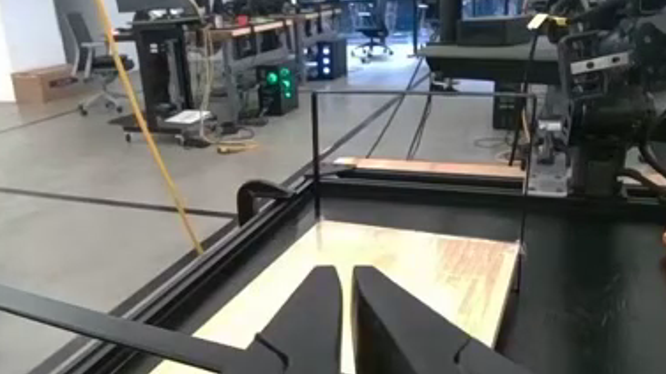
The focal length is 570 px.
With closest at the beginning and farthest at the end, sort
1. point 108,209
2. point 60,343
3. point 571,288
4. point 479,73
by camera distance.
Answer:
point 571,288 → point 479,73 → point 60,343 → point 108,209

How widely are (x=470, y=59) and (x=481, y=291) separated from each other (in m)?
0.763

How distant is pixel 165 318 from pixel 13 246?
95.64 inches

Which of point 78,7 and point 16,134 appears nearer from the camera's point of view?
point 16,134

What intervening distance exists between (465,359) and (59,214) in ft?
10.325

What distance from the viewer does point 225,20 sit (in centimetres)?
428.5

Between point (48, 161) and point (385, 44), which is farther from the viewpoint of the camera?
point (385, 44)

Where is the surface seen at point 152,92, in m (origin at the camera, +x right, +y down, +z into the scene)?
(-1.370, -0.715, 4.261)

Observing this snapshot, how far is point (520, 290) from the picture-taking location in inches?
20.39

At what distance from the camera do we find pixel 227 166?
3516mm

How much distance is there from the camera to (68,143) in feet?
13.630

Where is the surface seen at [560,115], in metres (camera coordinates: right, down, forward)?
(0.266, -0.084, 0.692)

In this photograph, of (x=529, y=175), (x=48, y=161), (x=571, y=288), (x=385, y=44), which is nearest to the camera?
(x=571, y=288)

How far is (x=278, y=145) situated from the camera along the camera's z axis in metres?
3.891

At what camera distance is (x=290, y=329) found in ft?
0.253

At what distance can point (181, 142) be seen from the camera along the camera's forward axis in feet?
13.452

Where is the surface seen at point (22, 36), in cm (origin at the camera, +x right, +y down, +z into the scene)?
(-296.2, -143.9, 524.5)

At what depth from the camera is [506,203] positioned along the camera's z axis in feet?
2.300

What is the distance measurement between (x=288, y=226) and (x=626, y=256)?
1.148 ft

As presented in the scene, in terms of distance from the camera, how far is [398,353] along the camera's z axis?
74mm

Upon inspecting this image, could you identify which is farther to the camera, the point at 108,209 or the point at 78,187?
the point at 78,187

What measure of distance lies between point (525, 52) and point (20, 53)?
5438 mm

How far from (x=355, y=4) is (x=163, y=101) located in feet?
6.355
